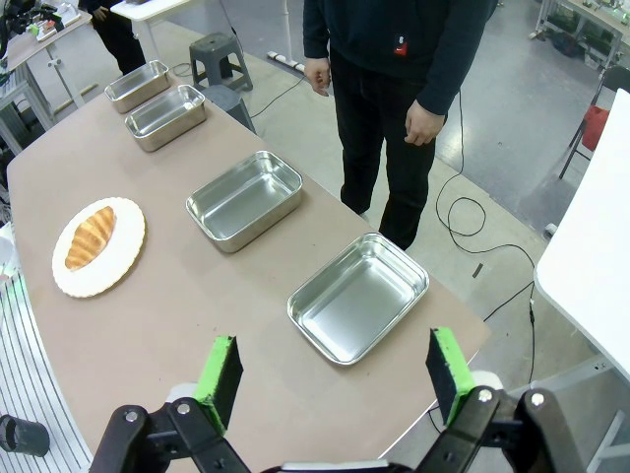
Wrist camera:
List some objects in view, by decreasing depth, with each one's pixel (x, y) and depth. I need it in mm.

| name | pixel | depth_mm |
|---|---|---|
| white table | [287, 59] | 2505 |
| gray plastic stool | [213, 49] | 2006 |
| gray plastic stool | [230, 101] | 1565 |
| red bag | [596, 117] | 1450 |
| rectangular metal tray | [132, 90] | 807 |
| rectangular metal tray | [169, 115] | 800 |
| rectangular metal tray | [244, 202] | 641 |
| white plate | [121, 251] | 586 |
| croissant | [92, 236] | 578 |
| white table | [583, 271] | 540 |
| rectangular metal tray | [356, 299] | 533 |

